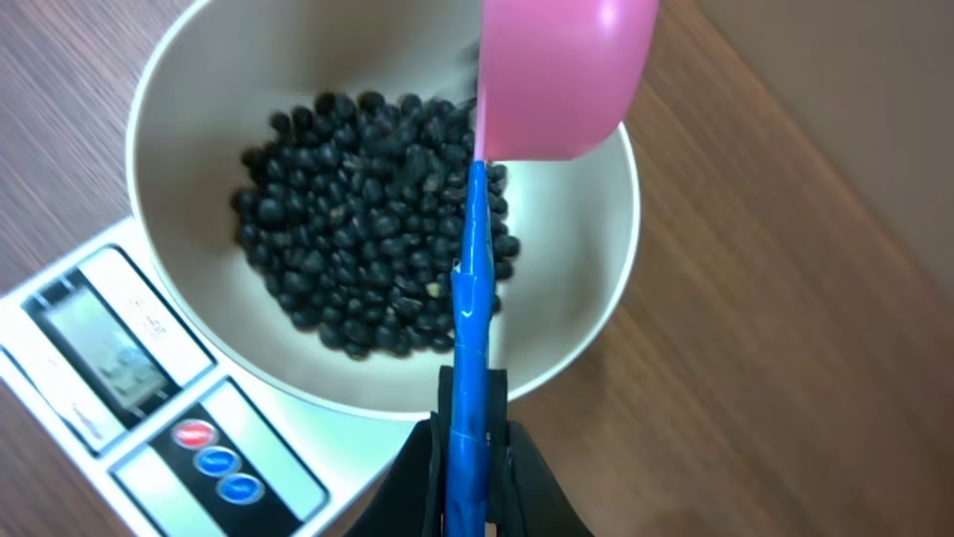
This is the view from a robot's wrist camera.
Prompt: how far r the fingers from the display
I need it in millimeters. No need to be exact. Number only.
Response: 170

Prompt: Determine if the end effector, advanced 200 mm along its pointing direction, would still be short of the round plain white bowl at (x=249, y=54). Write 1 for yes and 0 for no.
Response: 0

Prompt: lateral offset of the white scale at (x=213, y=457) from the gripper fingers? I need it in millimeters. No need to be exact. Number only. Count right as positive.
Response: -104

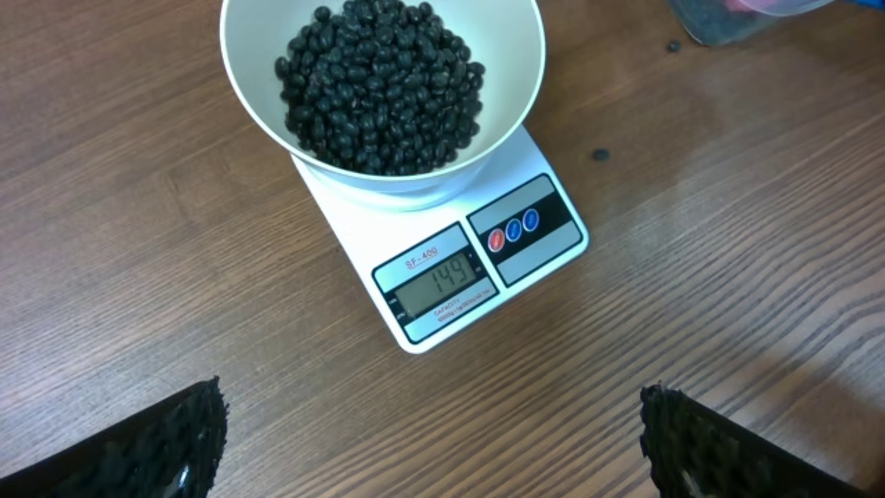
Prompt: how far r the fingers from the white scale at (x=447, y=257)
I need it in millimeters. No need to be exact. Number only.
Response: 202

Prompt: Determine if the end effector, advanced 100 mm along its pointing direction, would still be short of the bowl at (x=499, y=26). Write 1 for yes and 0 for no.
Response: 1

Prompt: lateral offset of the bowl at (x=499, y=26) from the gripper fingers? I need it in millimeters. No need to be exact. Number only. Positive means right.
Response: 35

